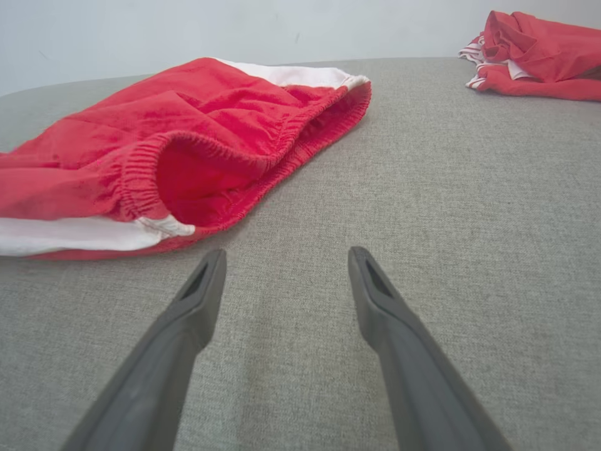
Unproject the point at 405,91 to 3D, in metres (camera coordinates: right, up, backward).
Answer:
(0.099, 0.126, -0.298)

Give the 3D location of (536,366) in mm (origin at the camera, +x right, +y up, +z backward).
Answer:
(97, -58, -120)

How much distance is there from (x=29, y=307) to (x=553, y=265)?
0.276 meters

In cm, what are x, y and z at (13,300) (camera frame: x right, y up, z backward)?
(-16.3, -4.2, -16.5)

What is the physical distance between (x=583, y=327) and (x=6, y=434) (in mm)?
261

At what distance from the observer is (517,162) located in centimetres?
20.4

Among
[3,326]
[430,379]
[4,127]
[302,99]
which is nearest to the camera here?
[430,379]

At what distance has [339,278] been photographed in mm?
155

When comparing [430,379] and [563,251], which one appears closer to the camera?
[430,379]

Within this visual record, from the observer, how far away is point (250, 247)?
174mm

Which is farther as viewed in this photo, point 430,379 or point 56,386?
point 56,386

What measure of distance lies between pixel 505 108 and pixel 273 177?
20.5 centimetres

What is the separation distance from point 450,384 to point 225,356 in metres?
0.104

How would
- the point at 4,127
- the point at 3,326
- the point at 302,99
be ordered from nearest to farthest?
the point at 3,326
the point at 302,99
the point at 4,127

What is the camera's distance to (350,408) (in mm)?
118

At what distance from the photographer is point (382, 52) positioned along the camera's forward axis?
0.573m

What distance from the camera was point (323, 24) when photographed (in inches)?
22.09

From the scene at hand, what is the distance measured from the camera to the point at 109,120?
0.716 feet

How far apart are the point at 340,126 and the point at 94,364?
0.697 feet

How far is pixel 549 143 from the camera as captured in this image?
0.709 feet

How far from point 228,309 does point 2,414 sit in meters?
0.115

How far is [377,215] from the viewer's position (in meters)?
0.181
